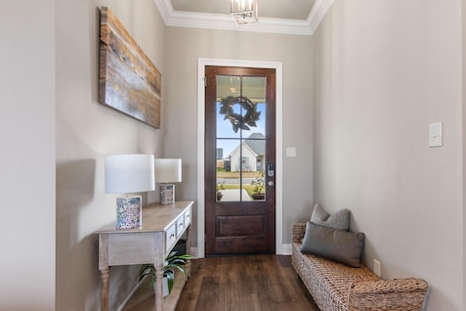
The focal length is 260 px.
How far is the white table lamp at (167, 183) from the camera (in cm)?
230.1
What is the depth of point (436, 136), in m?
1.289
